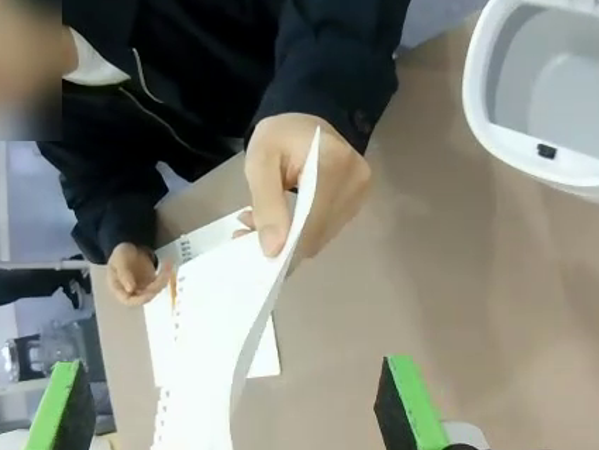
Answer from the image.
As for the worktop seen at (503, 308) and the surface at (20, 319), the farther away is the surface at (20, 319).
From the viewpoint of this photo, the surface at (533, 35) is 0.338 m away.
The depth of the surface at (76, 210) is 0.790 m.
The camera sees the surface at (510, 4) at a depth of 0.297 m.
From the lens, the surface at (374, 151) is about 0.519 m away.
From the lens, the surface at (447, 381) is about 0.453 m away.
